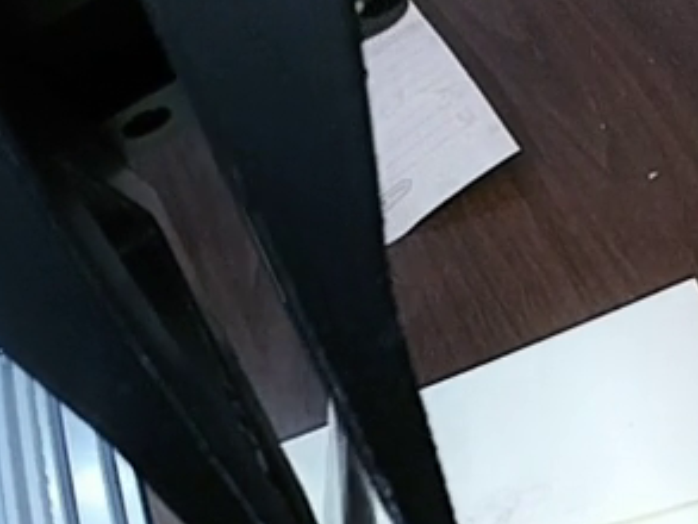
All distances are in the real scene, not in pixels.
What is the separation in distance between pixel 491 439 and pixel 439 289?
77 millimetres

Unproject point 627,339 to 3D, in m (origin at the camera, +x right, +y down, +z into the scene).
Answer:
(0.119, 0.031, 0.329)

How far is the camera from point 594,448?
312 mm

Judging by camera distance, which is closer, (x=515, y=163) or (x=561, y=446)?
(x=561, y=446)

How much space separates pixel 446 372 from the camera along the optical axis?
1.159 ft

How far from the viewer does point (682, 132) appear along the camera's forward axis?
0.367 metres

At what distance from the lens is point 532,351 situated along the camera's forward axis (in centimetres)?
34.3

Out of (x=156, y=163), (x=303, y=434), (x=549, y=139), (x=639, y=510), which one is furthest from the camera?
(x=156, y=163)

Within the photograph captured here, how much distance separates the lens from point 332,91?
0.220ft

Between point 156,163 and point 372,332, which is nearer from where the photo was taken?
point 372,332

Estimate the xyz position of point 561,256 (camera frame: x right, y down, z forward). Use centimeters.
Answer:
(9.6, -0.3, 36.0)

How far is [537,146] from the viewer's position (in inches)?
15.46

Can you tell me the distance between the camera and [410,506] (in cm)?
7.7

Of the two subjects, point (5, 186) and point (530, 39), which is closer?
point (5, 186)

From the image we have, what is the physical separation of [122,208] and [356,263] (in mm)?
40

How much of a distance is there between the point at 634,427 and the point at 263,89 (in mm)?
285

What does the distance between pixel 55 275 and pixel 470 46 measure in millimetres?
403

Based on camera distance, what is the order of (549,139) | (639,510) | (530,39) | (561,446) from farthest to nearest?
(530,39) → (549,139) → (561,446) → (639,510)

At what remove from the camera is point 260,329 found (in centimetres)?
39.8

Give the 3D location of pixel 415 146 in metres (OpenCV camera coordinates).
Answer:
(0.033, -0.057, 0.399)

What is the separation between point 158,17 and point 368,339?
33 millimetres

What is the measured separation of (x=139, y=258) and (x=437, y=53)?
331 millimetres

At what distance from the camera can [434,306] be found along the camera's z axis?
37.1cm
